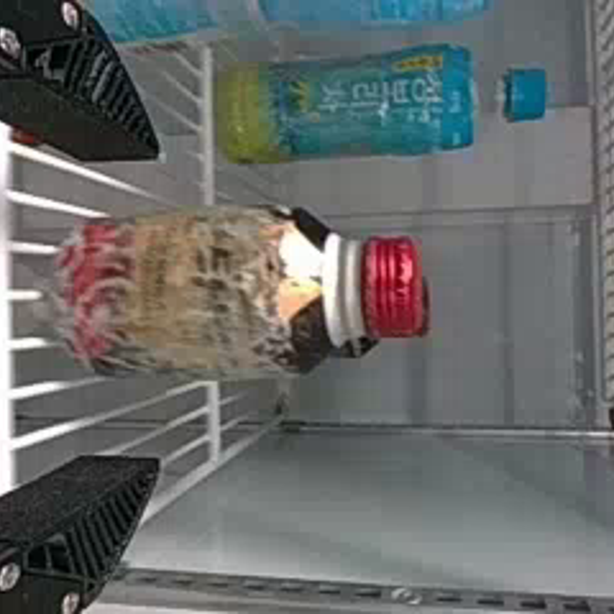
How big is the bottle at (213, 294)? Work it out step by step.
Physical size ≈ 13.3 cm
Edges: (52, 294), (425, 294)
Size in pixels = 425 - 52 = 373 px
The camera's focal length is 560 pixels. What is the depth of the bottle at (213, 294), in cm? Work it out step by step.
Distance from the camera = focal length * physical size / size in pixels = 560 * 13.3 / 373 = 20.0 cm
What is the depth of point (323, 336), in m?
0.196
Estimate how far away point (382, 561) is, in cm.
22.8
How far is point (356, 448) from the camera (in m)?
0.422
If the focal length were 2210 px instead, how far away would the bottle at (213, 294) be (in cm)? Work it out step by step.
Distance from the camera = focal length * physical size / size in pixels = 2210 * 13.3 / 373 = 78.8 cm
